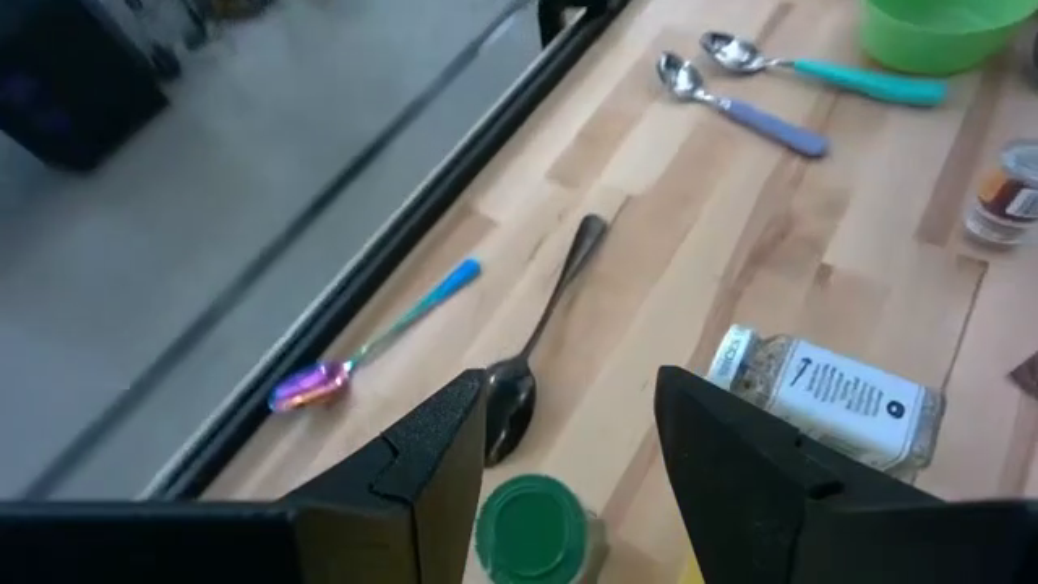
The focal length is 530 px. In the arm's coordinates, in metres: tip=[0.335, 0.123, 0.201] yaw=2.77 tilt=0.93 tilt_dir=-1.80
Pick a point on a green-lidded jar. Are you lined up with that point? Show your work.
Green-lidded jar: pixel (532, 523)
Spot straight below the gripper: (616, 539)
Error right in the image ≈ -0.029 m
Error up in the image ≈ -0.006 m, after correcting for the viewing angle (in raw pixels, the point is above the landing spot)
Image right, in the arm's axes = (cos(yaw), sin(yaw)) = (cos(2.77), sin(2.77)) = (-0.932, 0.363)
Image up, in the arm's axes = (-sin(yaw), cos(yaw)) = (-0.363, -0.932)
Move = error right × image right + error up × image up = -0.029 × (-0.932, 0.363) + (-0.006) × (-0.363, -0.932) = (0.029, -0.005) m
Goal = tip + move = (0.335, 0.123) + (0.029, -0.005) = (0.364, 0.118) m
Length of the move = √(0.029² + (-0.005)²) = 0.029 m
Lined up (within 0.02 m)? 0.029 ≥ 0.02, so no
